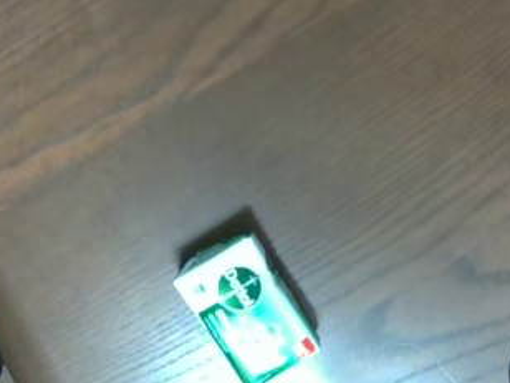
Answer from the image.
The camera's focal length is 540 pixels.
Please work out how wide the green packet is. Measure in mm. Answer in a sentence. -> My estimate is 55 millimetres.
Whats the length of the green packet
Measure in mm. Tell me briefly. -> 88 millimetres.
